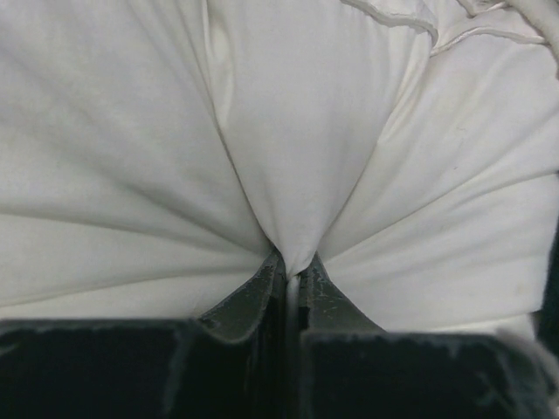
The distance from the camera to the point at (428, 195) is 6 inches.
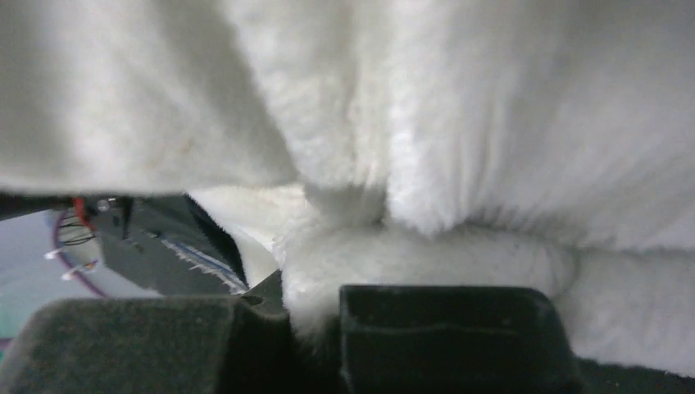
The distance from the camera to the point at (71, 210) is 13 inches.
